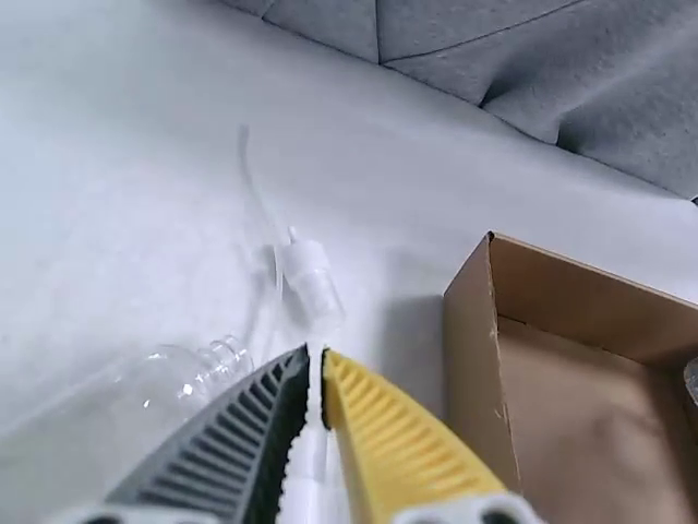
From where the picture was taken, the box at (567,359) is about 11.1in away.
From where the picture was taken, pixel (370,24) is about 15.8in away.
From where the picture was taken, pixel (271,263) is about 10.3in away.
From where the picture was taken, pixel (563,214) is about 15.2in away.
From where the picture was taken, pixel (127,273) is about 9.1in away.
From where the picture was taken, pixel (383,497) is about 3.3in away.
